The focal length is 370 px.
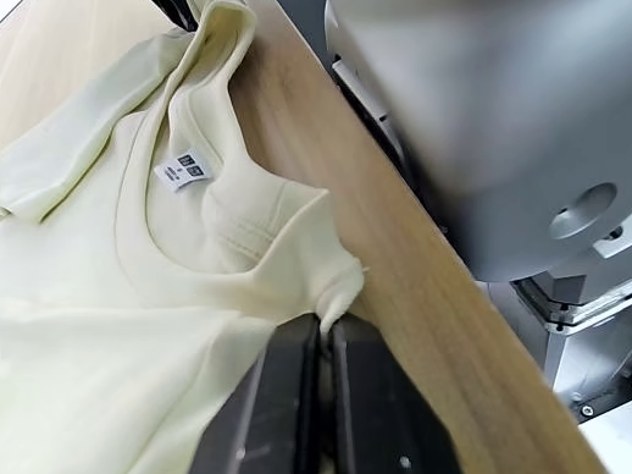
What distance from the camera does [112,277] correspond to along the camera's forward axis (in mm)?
151

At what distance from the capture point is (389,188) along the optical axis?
130 mm

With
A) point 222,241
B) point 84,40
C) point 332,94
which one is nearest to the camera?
point 222,241

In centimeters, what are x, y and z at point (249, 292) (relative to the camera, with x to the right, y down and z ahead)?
(-2.0, 1.7, 10.8)

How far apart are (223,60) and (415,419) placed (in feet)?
0.616

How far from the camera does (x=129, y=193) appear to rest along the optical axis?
17.5cm

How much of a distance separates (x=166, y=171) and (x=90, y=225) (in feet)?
0.159

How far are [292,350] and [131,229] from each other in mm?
120

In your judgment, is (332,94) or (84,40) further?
(84,40)

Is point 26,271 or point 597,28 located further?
point 26,271

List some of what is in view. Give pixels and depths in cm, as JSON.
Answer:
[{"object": "white label", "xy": [178, 170], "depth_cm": 16.8}]

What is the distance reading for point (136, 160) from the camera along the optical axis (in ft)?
0.616

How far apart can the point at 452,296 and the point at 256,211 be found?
0.067m

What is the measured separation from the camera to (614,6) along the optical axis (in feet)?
0.298

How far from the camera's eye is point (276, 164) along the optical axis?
0.168m

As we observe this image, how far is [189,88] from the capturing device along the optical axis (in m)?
0.190

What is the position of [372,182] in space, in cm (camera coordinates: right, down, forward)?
(2.0, -1.9, 13.5)

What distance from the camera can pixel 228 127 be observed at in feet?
0.531
